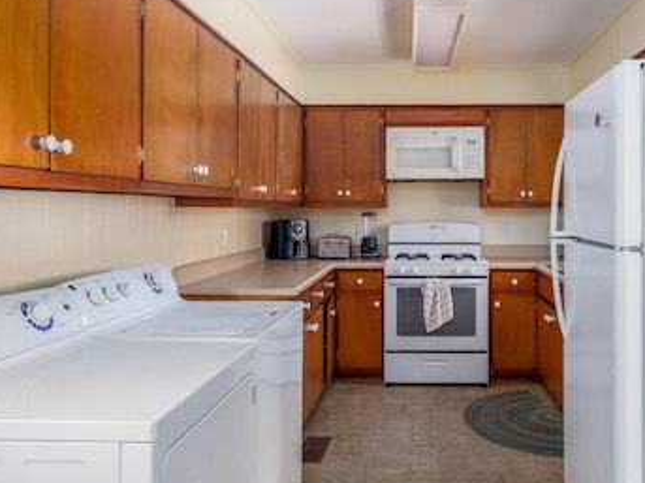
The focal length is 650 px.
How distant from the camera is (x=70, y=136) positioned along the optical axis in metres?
1.75

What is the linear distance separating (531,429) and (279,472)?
6.64 feet

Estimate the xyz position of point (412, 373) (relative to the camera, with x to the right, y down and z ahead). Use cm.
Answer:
(68, 98, 475)

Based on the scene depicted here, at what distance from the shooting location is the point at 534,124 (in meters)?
5.05

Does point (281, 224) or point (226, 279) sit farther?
point (281, 224)

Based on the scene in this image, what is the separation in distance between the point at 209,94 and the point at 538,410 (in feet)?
9.19

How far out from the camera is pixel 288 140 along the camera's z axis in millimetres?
4685

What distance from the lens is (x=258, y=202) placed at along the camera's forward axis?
3.75 meters

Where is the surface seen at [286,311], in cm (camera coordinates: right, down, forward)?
(-12, 26, 243)

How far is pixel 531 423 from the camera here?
3.79 meters

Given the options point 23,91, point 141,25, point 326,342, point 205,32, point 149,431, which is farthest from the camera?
point 326,342

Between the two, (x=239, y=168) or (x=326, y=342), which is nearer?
(x=239, y=168)

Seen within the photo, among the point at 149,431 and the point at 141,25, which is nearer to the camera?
the point at 149,431

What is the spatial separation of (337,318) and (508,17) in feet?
7.87

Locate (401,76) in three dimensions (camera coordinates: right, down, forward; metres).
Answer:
(0.66, -1.35, 5.37)

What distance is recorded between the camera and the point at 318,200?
5.26m

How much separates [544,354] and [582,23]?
2.25m

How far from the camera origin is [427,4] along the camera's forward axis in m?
3.69

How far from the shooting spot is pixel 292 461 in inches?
98.3

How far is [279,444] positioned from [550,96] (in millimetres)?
4055

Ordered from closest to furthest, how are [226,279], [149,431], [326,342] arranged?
[149,431] < [226,279] < [326,342]

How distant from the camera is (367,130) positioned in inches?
206

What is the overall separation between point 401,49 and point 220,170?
2.42 metres
